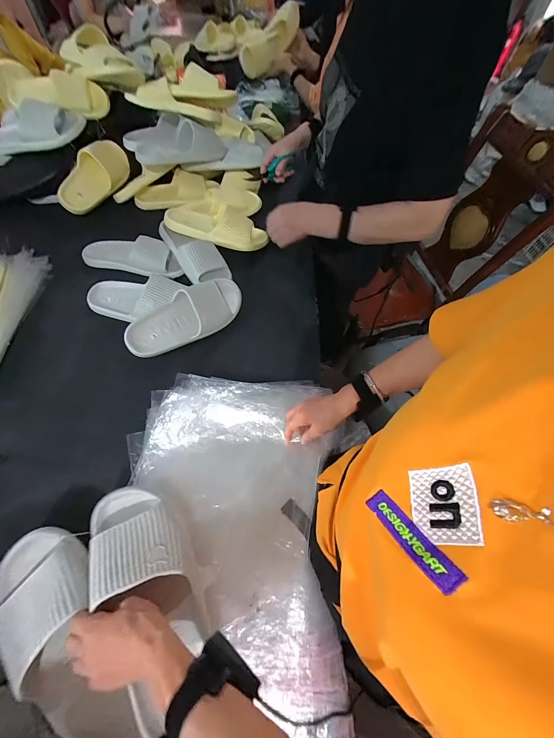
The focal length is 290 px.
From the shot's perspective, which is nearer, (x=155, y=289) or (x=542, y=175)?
(x=155, y=289)

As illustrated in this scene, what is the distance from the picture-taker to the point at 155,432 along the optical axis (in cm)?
48.8

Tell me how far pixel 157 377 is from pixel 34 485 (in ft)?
0.870

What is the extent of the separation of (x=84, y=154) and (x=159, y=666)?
3.532 feet

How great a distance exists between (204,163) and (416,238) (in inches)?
24.94

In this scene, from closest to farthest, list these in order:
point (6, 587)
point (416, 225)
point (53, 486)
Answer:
point (6, 587)
point (53, 486)
point (416, 225)

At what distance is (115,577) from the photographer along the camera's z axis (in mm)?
336

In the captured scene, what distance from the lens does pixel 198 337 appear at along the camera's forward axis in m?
0.628

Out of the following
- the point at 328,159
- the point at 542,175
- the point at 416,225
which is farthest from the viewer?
the point at 542,175

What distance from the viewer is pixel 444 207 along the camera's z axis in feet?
1.732

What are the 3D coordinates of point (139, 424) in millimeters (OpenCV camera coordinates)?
(-268, 109, 558)

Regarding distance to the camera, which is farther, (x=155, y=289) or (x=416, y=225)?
(x=155, y=289)

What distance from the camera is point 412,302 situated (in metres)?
1.205

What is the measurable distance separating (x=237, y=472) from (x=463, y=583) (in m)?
0.393

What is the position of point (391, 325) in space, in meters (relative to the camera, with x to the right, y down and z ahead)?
(0.473, -0.178, 1.178)

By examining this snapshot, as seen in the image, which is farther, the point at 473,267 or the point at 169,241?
the point at 473,267

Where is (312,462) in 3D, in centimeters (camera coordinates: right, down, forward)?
(6.1, 16.3, 49.7)

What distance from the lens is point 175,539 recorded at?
1.267ft

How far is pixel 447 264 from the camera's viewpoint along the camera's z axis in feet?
3.715

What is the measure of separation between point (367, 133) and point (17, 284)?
84.1 cm

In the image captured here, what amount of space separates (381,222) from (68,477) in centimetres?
72.7

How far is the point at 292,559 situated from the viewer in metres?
0.429

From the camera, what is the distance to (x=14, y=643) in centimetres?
32.4
